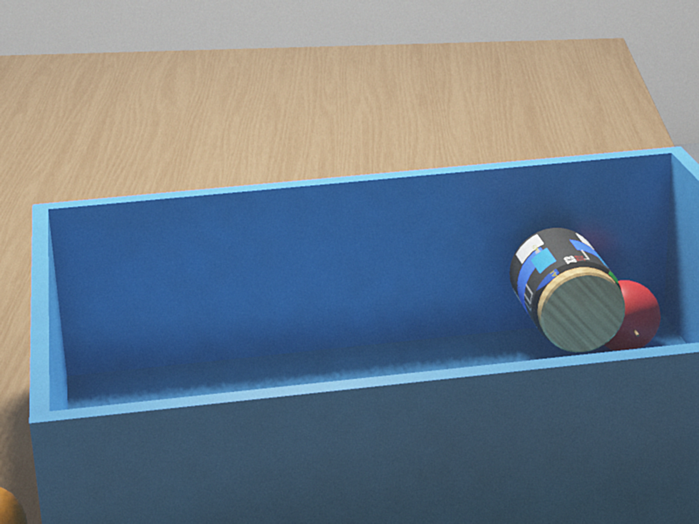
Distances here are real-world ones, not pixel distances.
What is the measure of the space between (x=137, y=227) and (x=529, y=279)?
13.87 inches

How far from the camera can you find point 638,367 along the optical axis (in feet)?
3.995

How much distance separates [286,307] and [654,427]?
450 mm

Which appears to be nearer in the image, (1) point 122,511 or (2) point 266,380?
(1) point 122,511

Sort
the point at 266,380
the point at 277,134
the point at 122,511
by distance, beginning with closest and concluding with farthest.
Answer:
the point at 122,511 → the point at 266,380 → the point at 277,134

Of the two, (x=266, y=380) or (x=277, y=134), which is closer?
(x=266, y=380)

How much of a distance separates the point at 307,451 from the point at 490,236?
448 millimetres

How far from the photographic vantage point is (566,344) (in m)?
1.492

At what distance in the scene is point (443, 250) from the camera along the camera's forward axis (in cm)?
158.7

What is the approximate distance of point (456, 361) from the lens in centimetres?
157.7

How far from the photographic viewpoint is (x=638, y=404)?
4.037 ft

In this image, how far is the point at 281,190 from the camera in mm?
1536

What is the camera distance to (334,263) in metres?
1.574

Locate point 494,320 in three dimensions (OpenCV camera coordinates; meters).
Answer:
(0.138, 0.056, 1.626)

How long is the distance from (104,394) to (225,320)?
131 millimetres

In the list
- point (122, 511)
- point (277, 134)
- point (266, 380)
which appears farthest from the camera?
point (277, 134)

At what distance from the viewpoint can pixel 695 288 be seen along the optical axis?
1556 mm

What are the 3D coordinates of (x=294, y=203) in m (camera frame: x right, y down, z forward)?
(-0.050, -0.053, 1.544)

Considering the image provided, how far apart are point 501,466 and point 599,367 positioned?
0.102 metres

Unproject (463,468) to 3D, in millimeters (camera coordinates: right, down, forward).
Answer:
(82, 149, 1228)

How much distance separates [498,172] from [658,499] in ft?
1.327

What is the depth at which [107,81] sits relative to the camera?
7.817 ft
